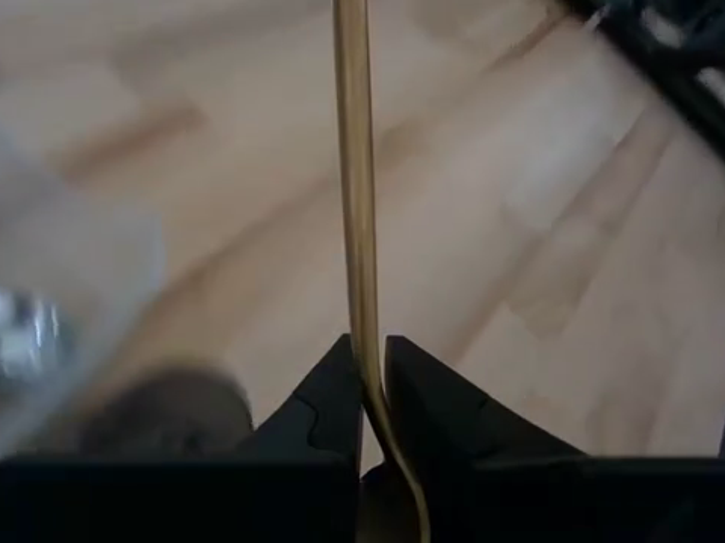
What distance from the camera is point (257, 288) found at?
270 millimetres

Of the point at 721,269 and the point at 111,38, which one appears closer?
the point at 111,38

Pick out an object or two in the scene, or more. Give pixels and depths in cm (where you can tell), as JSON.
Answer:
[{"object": "gold spoon", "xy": [355, 166]}, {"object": "slim handle", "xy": [363, 350], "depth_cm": 9.3}]

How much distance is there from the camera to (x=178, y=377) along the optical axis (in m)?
0.230

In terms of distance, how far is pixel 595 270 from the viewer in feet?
1.391

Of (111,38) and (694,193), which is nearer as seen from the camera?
(111,38)

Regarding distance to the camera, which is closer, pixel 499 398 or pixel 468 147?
pixel 499 398

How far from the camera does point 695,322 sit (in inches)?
18.23

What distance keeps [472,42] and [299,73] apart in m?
0.213

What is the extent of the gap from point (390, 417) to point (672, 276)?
481 millimetres

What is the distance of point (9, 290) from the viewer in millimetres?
211

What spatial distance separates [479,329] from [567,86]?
0.343 metres

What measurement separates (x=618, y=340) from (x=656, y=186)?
0.750ft

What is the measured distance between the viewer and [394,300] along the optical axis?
1.021ft

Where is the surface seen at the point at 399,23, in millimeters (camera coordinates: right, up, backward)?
(33, 223, -442)

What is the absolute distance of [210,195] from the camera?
0.281 m

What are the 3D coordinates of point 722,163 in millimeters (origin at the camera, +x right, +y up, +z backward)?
(457, 137, -645)

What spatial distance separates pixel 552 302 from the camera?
381mm
